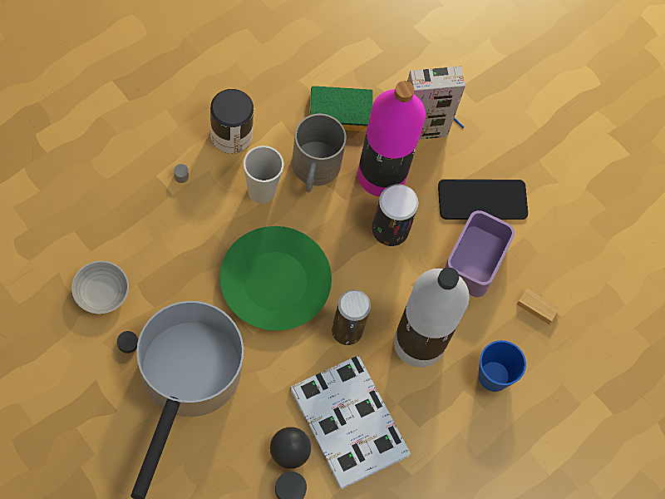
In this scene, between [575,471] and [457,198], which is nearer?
[575,471]

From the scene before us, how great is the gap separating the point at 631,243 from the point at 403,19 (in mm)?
594

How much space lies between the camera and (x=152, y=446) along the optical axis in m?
2.042

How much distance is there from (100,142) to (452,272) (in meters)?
0.733

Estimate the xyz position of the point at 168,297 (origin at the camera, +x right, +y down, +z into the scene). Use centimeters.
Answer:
(-27.8, 8.1, 225.1)

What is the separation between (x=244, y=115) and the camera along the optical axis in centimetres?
227.0

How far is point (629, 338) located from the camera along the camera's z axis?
2291mm

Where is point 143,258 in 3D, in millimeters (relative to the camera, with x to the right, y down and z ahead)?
(-323, 15, 2274)

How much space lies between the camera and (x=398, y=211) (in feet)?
7.256

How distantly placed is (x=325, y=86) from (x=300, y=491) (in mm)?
732

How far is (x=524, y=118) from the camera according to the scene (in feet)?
7.999

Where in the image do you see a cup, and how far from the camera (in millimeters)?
(263, 169), 2312 millimeters

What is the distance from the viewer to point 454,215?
7.687ft

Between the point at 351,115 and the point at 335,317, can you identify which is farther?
the point at 351,115

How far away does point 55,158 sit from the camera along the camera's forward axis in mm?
2331

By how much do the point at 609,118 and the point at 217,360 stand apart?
2.810 feet

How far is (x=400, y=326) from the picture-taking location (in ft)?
7.134

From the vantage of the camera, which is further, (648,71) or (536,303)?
(648,71)

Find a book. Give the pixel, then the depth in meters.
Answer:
(349, 422), 2.177 meters
